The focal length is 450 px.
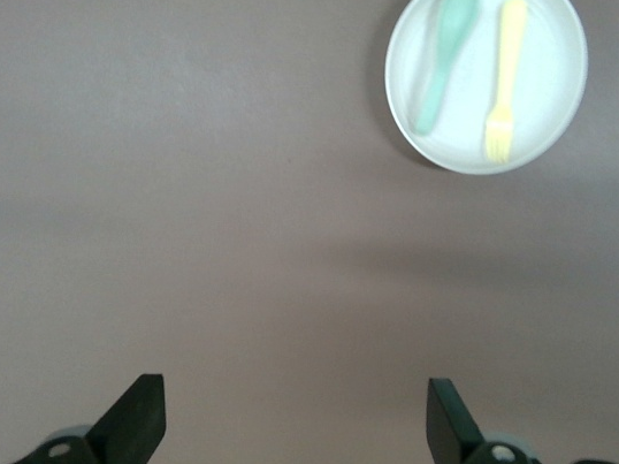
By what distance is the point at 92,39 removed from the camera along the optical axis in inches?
18.19

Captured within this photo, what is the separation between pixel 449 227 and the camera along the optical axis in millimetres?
496

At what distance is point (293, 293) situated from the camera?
518mm

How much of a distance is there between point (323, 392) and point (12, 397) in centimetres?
38.5

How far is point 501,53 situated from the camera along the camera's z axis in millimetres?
448

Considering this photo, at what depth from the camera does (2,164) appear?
49.3cm

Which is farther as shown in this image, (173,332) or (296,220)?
(173,332)

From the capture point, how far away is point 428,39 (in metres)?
0.451

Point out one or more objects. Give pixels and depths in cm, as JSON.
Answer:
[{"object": "spoon", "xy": [444, 55], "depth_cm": 44.9}, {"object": "fork", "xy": [506, 74], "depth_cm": 45.1}, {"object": "plate", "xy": [551, 56], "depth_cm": 44.9}]

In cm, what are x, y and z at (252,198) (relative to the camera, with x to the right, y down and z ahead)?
(-6.2, -3.7, 49.5)

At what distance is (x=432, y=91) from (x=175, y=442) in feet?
1.704

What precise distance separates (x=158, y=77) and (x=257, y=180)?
14.6 cm

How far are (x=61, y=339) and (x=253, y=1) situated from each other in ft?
1.449

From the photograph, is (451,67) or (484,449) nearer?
(484,449)

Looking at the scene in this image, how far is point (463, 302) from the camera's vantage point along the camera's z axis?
0.515m

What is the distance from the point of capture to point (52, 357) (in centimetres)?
54.4

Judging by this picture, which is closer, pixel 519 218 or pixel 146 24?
pixel 146 24

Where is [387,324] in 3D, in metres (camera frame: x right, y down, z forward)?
(0.092, 0.109, 0.523)
